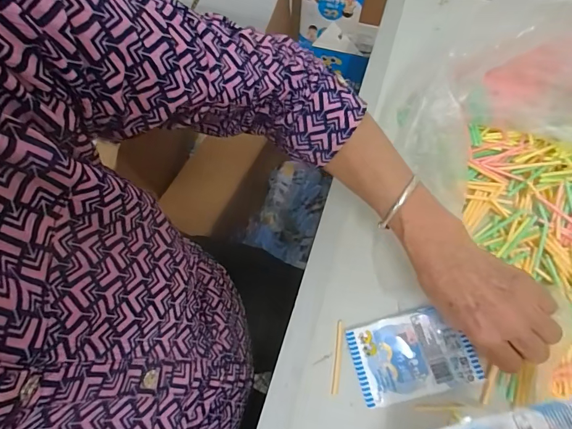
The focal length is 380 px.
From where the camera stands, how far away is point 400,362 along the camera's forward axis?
1.164 ft

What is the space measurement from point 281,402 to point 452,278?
18.1 cm

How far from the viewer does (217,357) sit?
1.204 ft

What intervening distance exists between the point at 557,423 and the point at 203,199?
0.781 meters

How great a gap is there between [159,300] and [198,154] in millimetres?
653

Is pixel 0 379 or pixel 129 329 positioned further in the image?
pixel 129 329

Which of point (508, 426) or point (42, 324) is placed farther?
point (508, 426)

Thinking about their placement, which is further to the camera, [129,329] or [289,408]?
[289,408]

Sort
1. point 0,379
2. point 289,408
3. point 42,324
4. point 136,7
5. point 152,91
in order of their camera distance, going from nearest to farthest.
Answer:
point 0,379
point 42,324
point 136,7
point 152,91
point 289,408

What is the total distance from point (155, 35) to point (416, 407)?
35.1 centimetres

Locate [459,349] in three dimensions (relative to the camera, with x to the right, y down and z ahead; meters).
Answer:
(0.156, 0.122, 0.351)

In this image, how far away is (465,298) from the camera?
307 mm

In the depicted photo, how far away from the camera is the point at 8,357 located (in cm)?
17.5

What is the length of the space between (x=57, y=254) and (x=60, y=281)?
15mm

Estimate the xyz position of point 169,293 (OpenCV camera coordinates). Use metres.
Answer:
(-0.089, 0.060, 0.289)

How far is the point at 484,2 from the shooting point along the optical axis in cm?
55.8

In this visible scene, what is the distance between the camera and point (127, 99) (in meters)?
0.227

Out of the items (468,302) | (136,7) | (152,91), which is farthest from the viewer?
(468,302)

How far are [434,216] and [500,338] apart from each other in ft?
0.340

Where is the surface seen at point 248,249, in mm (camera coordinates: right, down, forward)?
(-57, 53, 584)

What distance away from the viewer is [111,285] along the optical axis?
24.0 centimetres

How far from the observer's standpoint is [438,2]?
57.9 centimetres

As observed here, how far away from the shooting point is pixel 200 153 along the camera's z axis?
0.889 m
